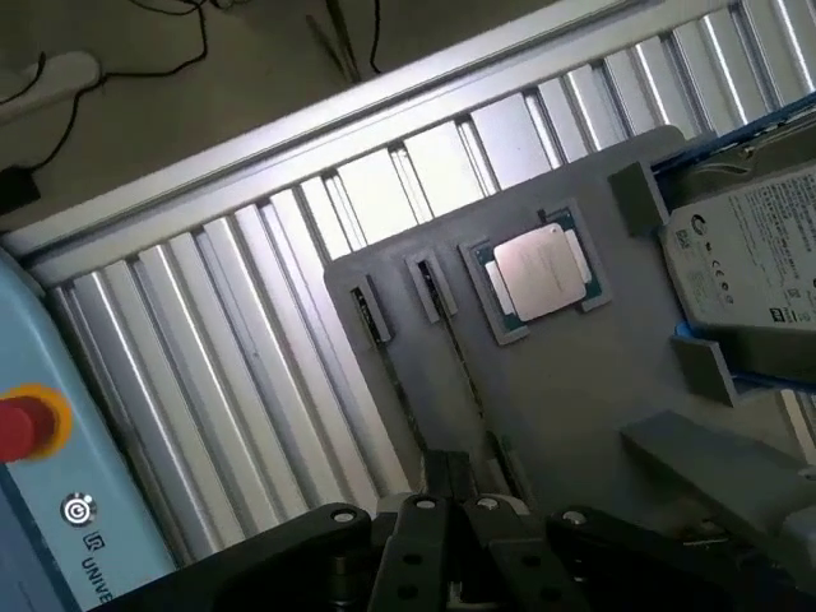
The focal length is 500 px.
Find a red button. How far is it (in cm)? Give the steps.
Location: (27, 420)
Endpoints: (28, 397), (28, 457)
Size in pixels = 457 - 397 = 60 px
Real size ≈ 2.7 cm
Distance from the camera = focal length · real size / size in pixels = 500 · 2.7 / 60 = 22.5 cm
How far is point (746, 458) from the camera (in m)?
0.20
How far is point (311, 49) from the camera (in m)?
1.09
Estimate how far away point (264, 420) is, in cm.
28.0
